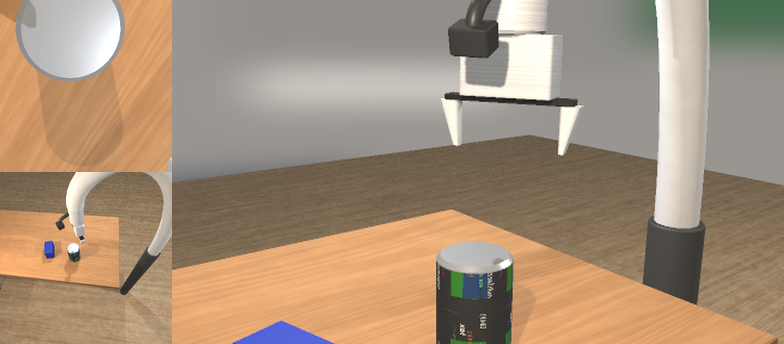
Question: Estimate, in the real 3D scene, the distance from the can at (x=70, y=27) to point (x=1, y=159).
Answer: ~22.2 centimeters

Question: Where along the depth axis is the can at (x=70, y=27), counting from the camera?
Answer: Depth: 18.5 centimeters.

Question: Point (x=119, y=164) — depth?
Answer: It's 36.2 centimeters away.

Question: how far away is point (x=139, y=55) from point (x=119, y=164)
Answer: Roughly 14.0 centimeters.

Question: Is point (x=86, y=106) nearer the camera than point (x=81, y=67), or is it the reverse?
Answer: That's point (x=81, y=67).

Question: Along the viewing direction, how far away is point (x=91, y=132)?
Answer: Point (x=91, y=132) sits about 34.1 centimeters away.

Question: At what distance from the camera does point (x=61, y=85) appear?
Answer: I'd estimate 31.6 centimeters.

